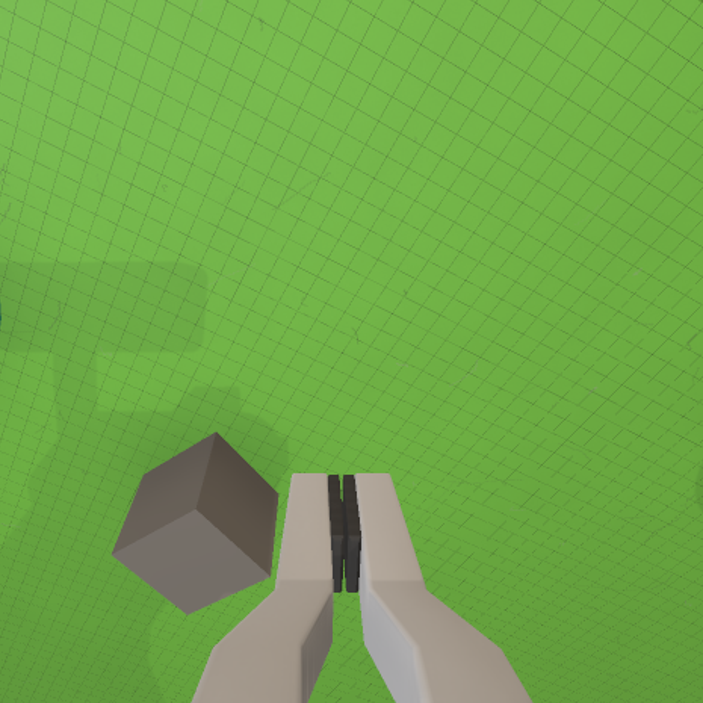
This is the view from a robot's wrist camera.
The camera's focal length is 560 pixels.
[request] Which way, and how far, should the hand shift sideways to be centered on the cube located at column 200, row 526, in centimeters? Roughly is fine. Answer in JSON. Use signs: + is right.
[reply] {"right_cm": -5}
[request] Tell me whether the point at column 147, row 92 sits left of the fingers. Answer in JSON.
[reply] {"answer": true}
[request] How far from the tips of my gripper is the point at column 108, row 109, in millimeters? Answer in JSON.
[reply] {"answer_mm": 165}
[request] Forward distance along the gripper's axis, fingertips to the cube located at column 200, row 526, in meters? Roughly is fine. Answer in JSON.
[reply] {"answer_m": 0.09}
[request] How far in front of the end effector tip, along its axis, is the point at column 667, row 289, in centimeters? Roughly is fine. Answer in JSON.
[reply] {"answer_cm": 13}
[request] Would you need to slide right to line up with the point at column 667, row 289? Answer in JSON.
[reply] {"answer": true}
